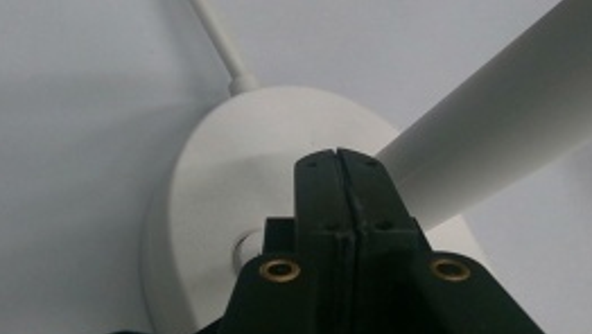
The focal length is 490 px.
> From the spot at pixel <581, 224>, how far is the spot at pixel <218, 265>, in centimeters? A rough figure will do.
22 centimeters
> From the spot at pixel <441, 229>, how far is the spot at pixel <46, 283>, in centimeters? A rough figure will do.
11 centimeters
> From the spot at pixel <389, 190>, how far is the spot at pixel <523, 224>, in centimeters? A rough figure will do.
17 centimeters
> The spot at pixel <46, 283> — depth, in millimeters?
125 millimeters
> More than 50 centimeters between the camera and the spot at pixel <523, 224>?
no
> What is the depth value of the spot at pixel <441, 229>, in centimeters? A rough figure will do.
15 centimeters
